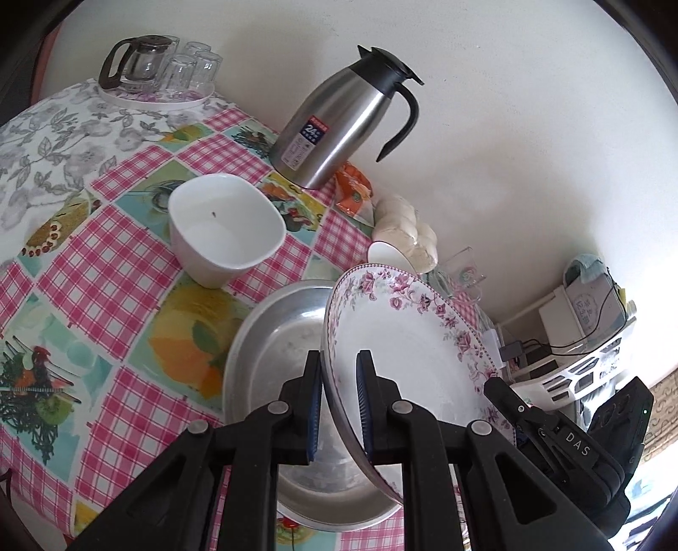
Input: Give an estimate of the distance between the steel thermos jug seen at (339, 127) and the steel oval dish seen at (276, 339).
Output: 12.5 inches
Input: depth of the steel thermos jug seen at (339, 127)
Output: 13.3 inches
Input: checking depth order, the spot at (350, 173) or the white bowl seen at (225, 233) nearer the camera?
Output: the white bowl seen at (225, 233)
Input: Pick the farther one: the steel oval dish seen at (276, 339) or the spot at (474, 126).
Output: the spot at (474, 126)
Input: What depth would a depth sensor at the camera report for the spot at (409, 200)?
Output: 22.7 inches
